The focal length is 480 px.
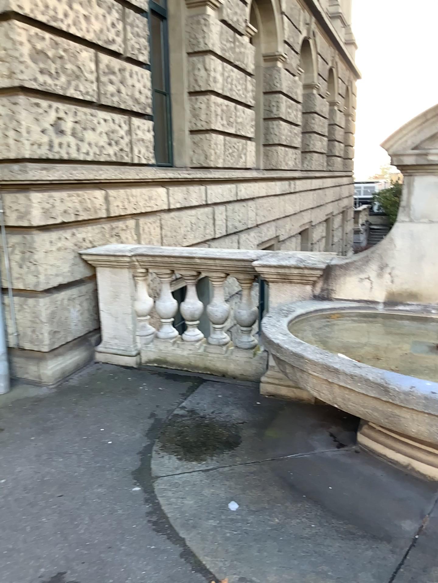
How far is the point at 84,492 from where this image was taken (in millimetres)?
2607

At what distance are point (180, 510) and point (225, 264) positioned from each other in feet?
6.39

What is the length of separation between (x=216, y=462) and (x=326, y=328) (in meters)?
1.40

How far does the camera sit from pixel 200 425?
330 centimetres

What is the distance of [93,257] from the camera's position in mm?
4195

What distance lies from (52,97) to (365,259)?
108 inches

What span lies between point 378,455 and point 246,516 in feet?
3.13

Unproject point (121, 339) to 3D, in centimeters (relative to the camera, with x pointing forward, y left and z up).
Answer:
(438, 88, -49)

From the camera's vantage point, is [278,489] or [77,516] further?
[278,489]

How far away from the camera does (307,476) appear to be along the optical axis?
2705 mm

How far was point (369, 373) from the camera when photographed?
215cm

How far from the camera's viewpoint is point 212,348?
414 cm

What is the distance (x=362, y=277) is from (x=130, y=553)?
7.26 feet

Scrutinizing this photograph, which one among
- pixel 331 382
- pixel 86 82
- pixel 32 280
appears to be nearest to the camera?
pixel 331 382

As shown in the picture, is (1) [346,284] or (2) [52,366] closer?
(1) [346,284]

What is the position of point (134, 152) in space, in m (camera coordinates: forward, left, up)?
(4.98, 0.86, 1.37)

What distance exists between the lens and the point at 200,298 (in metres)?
4.13

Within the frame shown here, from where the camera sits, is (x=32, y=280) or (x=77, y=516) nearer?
(x=77, y=516)

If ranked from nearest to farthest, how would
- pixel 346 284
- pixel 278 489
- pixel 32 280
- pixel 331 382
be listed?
pixel 331 382 → pixel 278 489 → pixel 346 284 → pixel 32 280

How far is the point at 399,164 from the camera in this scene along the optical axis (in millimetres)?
2979

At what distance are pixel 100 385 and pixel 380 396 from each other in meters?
2.52

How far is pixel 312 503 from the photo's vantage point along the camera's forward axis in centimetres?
250

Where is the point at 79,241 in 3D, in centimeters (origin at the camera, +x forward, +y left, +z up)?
(429, 123, 39)
